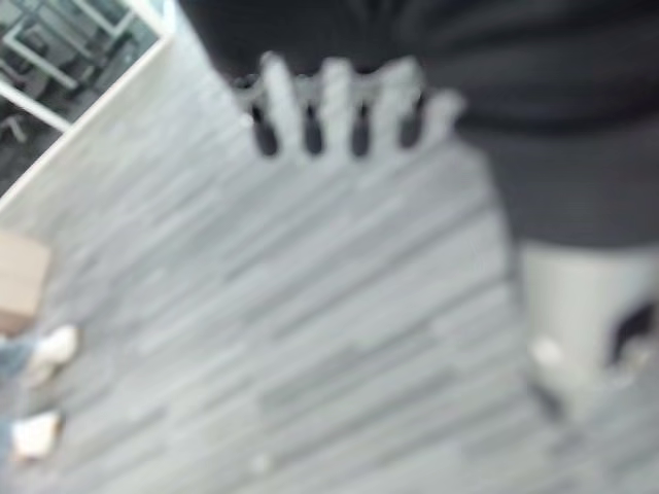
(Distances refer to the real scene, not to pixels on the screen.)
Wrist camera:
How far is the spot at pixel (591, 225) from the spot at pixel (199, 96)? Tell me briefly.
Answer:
Close to 136 centimetres.
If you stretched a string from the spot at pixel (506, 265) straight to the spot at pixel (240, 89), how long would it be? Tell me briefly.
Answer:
Just about 43 centimetres.
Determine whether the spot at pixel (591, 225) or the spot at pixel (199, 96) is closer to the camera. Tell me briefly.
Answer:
Going with the spot at pixel (591, 225).
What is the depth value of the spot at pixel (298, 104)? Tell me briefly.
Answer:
Looks like 12 centimetres.
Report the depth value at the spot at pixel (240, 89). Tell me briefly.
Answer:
Approximately 10 centimetres.
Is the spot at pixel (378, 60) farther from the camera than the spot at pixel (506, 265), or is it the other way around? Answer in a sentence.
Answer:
I think the spot at pixel (506, 265).
